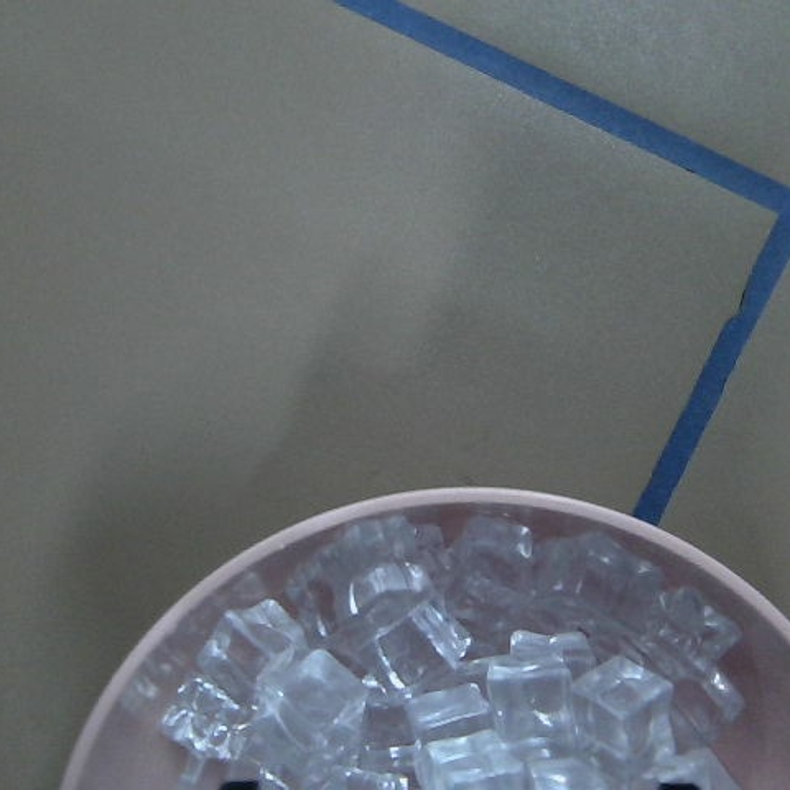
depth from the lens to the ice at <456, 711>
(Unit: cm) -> 21.2 cm.
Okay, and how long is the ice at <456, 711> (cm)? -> 2.2 cm.
